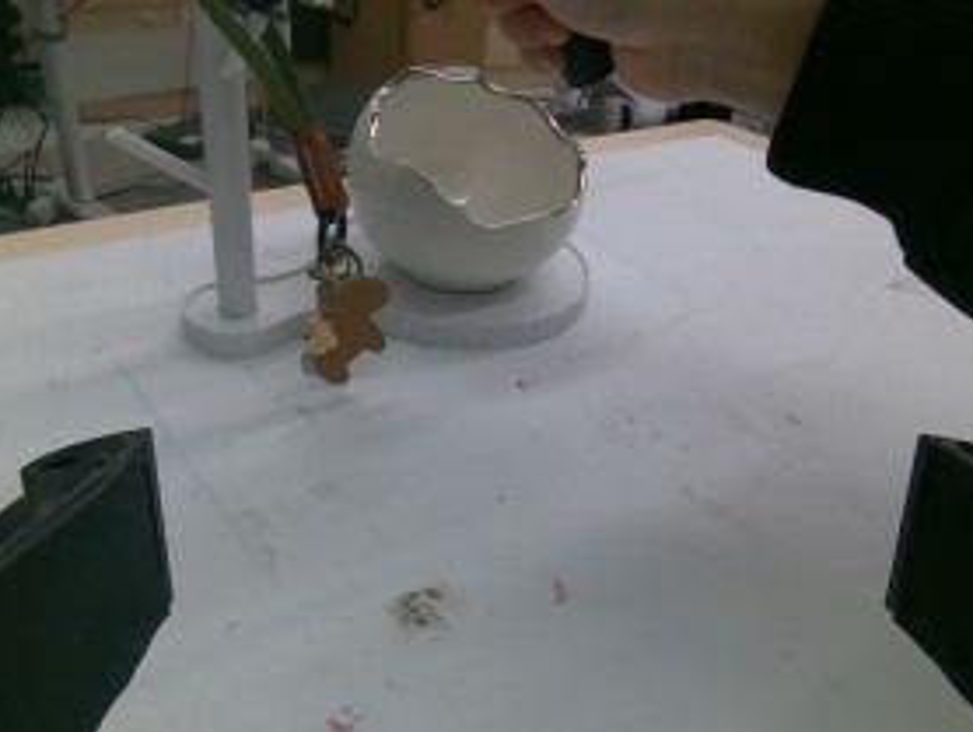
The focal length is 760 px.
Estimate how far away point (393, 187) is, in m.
0.388
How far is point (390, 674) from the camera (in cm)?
24.8
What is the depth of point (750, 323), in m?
0.483
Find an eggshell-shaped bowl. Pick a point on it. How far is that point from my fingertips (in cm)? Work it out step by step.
Where the fingertips would meet: at (520, 463), depth ≈ 11.2 cm
Eggshell-shaped bowl: at (463, 166), depth ≈ 46.7 cm
Ahead = object depth − fingertip depth = 46.7 − 11.2 = 35.5 cm
Right of the fingertips ≈ -0.1 cm
Down from the fingertips ≈ -16.2 cm
Distance = √(ahead² + right² + down²) = √(35.5² + (-0.1)² + (-16.2)²) = 39.0 cm
